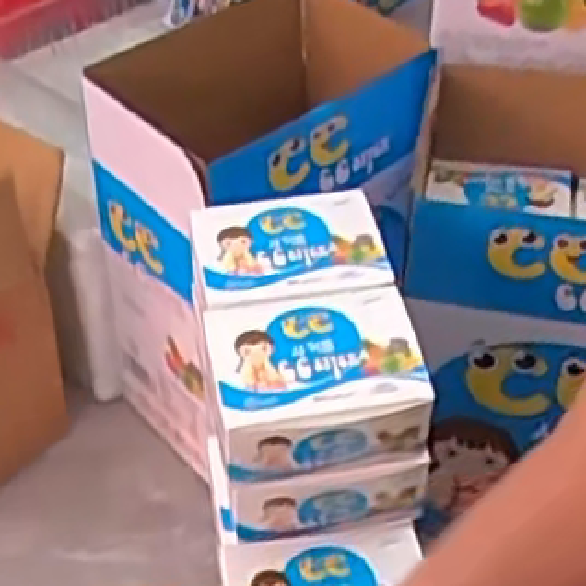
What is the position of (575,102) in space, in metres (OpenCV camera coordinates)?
(0.273, -0.185, 1.109)

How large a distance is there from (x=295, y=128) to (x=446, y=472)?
1.218 feet

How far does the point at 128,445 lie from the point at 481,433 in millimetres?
429

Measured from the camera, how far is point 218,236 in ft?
2.852

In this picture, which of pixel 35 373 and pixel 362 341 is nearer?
pixel 362 341

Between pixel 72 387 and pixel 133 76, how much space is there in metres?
0.391

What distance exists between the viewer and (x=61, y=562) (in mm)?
1253

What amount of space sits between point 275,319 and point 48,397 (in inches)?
22.49

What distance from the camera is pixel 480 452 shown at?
114.1 centimetres

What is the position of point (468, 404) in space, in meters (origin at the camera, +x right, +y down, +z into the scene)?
(0.168, 0.106, 1.115)

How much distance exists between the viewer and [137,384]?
130.2cm

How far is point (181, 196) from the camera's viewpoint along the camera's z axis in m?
1.016

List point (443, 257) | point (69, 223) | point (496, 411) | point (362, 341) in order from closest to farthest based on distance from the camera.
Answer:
point (362, 341) < point (443, 257) < point (496, 411) < point (69, 223)

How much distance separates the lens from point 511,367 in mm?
1050

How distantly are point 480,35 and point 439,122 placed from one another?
0.092 meters

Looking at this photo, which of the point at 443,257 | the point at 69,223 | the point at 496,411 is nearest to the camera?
the point at 443,257

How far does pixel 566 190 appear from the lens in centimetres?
112.7

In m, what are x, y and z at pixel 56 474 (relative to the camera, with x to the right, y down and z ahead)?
(-0.271, 0.207, 1.319)

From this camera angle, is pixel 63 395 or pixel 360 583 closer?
pixel 360 583

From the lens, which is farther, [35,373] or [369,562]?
[35,373]

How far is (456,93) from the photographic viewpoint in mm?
1107

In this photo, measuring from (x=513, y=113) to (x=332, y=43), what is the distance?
29.4 centimetres

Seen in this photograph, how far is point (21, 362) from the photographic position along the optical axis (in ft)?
4.066
